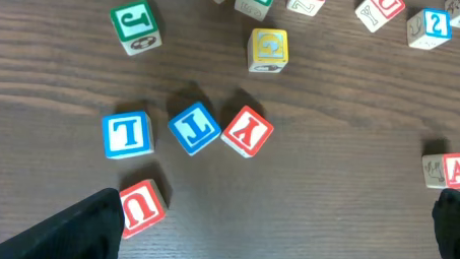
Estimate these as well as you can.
Input: Does the width of the yellow block at x=267, y=39 fall short of 1.7 inches? (yes/no)
Output: yes
Input: Is a finger opening of 2 inches too small for the blue block at x=195, y=128? (yes/no)
Output: no
Input: Does the blue block at x=195, y=128 appear to the left or to the right of the yellow block at x=267, y=39 in the frame?
Output: left
Input: Picture-wise, does getting the yellow block at x=267, y=39 to the blue block at x=195, y=128 require moving it down or up?
Output: down
